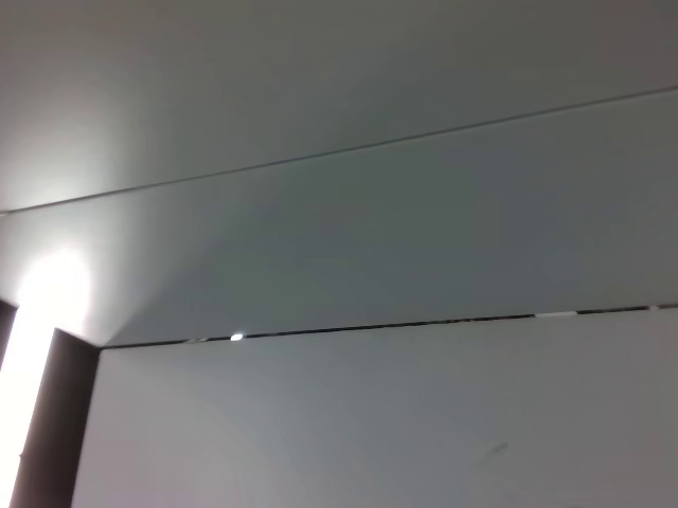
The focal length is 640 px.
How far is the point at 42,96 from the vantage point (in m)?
0.52

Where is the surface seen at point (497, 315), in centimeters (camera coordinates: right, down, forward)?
(20.2, 8.1, 85.8)

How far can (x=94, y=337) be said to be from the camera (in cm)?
106.9

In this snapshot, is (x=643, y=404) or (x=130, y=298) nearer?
(x=643, y=404)

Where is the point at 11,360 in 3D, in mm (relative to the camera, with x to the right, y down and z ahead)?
(-1064, 334, 2059)

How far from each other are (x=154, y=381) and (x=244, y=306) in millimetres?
268

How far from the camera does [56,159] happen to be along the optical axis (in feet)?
1.96

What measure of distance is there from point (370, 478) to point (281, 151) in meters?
0.48

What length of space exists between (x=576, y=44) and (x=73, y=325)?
2.847ft

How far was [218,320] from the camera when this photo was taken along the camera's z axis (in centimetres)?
95.6

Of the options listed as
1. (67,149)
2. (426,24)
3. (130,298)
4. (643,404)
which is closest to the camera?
(426,24)

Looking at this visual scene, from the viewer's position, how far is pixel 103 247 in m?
0.76

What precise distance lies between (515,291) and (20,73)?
22.40 inches

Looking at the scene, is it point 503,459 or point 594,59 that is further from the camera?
point 503,459

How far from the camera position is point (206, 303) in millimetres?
897

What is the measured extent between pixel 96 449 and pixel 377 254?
2.056ft

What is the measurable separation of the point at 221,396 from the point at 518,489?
0.45 metres

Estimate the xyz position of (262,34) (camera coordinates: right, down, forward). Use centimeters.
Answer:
(-5.7, -15.0, 43.8)

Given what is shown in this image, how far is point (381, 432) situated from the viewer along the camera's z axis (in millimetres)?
859

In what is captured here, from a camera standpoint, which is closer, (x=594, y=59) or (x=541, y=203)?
(x=594, y=59)

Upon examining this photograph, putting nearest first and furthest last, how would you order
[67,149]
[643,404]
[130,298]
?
[67,149], [643,404], [130,298]

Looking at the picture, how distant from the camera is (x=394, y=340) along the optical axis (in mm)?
904

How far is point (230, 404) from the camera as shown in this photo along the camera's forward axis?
97.2cm
